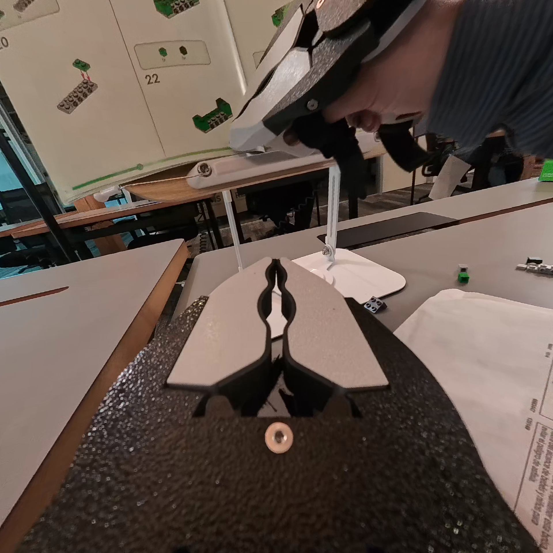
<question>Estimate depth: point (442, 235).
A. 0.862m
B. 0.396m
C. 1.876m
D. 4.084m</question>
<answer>B. 0.396m</answer>
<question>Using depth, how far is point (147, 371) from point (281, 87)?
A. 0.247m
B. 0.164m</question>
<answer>B. 0.164m</answer>
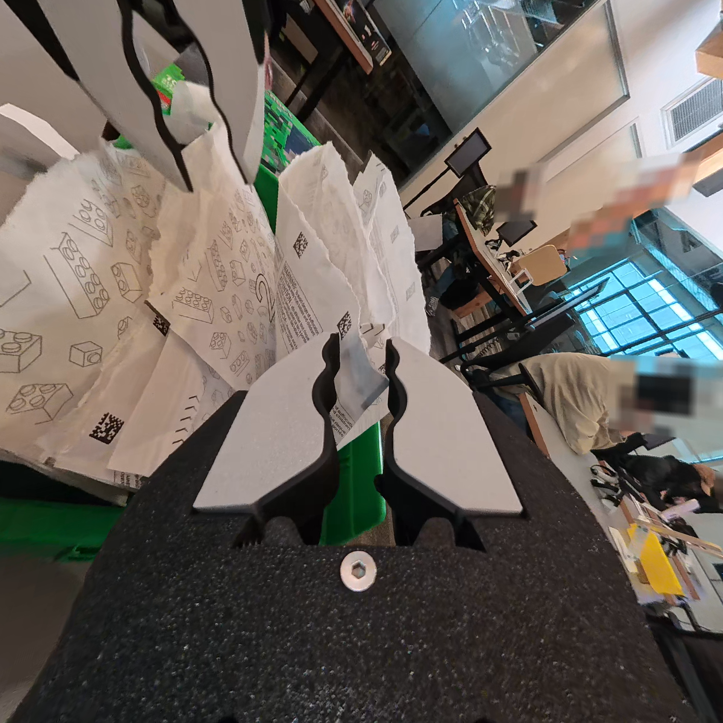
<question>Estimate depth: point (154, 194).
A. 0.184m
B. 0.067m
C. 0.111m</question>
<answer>A. 0.184m</answer>
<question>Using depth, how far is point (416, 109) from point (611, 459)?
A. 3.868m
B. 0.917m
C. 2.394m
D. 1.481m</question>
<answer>A. 3.868m</answer>
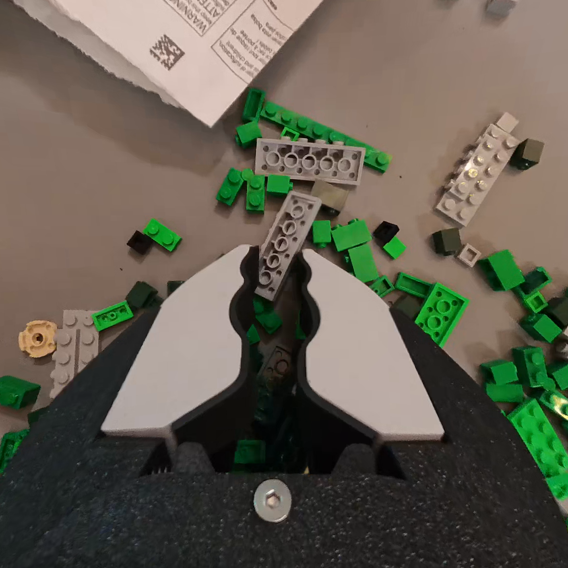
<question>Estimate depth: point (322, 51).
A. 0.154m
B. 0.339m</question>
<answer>A. 0.154m</answer>
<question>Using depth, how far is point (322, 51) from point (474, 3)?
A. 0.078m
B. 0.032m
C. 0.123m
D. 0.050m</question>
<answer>A. 0.078m</answer>
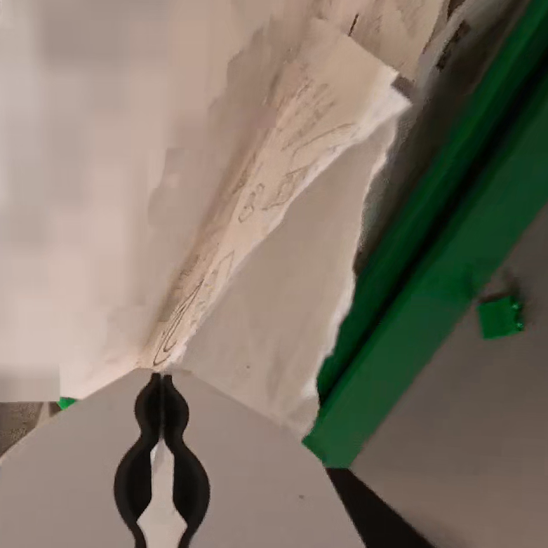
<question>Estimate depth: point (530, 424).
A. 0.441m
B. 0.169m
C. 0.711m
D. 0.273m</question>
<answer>D. 0.273m</answer>
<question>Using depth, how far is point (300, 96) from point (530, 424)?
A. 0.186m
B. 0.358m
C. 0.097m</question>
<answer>A. 0.186m</answer>
